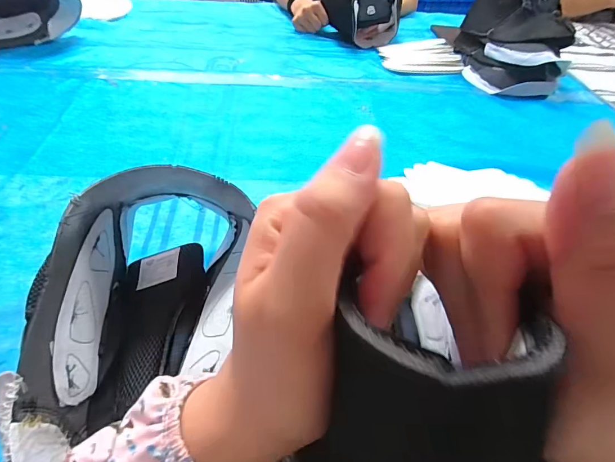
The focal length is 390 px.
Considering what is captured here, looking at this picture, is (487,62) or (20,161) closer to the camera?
(20,161)

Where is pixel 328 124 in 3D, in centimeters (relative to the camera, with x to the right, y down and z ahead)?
(3.4, -17.4, 62.0)

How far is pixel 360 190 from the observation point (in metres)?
0.110

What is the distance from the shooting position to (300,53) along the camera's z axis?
803mm

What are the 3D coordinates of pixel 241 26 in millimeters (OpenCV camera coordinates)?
(-158, -487, 866)

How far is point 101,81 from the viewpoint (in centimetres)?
64.0

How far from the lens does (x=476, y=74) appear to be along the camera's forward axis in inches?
30.40

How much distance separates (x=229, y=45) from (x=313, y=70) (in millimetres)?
199

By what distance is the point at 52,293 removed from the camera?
0.849 feet

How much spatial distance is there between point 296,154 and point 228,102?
0.175 metres

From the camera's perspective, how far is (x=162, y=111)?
1.938 ft

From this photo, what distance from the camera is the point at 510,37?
0.737m

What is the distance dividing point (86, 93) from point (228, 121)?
0.850 feet

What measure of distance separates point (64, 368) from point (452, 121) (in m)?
0.632

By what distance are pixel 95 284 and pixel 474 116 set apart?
0.640m

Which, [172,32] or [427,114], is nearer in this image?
[427,114]

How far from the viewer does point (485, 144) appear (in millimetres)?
615

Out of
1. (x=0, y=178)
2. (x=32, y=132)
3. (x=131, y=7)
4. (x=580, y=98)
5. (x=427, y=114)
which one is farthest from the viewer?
(x=131, y=7)

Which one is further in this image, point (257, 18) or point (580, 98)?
point (257, 18)

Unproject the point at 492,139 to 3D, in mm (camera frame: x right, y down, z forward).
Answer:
(291, -147, 627)

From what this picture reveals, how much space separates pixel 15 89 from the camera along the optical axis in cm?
60.9

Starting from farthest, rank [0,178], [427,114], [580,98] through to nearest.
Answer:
1. [580,98]
2. [427,114]
3. [0,178]

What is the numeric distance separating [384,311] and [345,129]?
530mm
